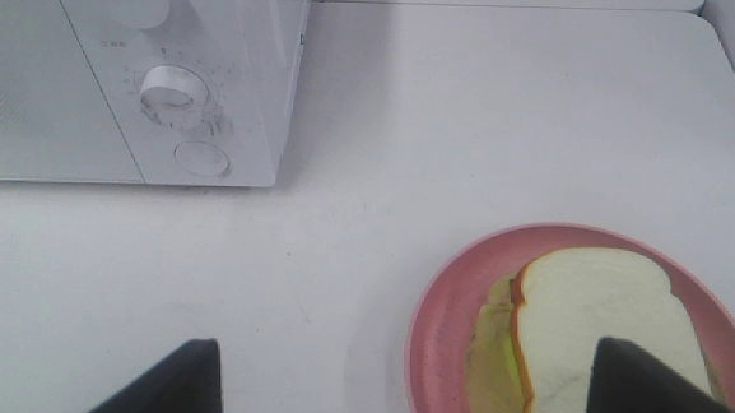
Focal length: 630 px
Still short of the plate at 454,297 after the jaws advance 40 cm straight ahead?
no
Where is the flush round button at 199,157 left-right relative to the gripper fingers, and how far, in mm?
left 135 mm
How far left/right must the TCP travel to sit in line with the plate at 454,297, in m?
right 0.036 m
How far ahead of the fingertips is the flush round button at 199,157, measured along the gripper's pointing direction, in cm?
32.2 cm
